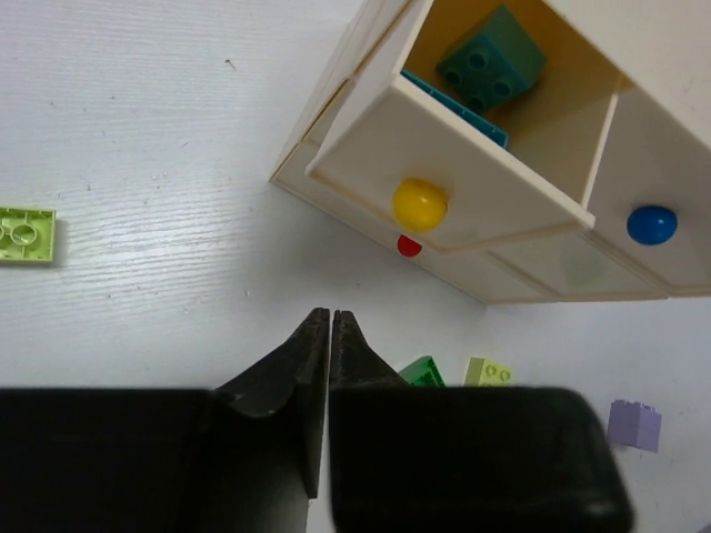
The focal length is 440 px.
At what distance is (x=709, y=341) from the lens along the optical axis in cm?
52.6

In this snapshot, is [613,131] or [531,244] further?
[531,244]

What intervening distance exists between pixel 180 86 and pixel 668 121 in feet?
0.99

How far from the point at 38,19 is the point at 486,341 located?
421mm

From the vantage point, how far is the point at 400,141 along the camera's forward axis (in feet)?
0.42

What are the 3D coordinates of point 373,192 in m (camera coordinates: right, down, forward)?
(0.010, -0.030, 0.169)

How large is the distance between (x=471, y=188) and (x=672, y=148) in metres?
0.08

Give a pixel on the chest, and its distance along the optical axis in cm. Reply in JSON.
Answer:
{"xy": [523, 262], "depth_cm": 29.4}

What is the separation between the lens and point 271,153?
0.34 m

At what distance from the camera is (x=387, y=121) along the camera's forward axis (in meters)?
0.12

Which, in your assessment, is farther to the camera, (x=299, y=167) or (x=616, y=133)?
(x=299, y=167)

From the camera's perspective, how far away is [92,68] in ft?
0.97

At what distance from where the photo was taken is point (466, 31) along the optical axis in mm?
194

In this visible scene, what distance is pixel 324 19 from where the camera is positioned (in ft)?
1.21

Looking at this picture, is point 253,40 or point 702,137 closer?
point 702,137

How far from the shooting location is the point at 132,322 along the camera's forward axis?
0.29m

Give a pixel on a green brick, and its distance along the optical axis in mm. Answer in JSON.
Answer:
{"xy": [419, 370], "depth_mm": 91}

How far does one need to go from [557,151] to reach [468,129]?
0.201 ft

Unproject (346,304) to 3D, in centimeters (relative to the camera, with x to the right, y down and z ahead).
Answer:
(-0.1, 2.7, 35.1)
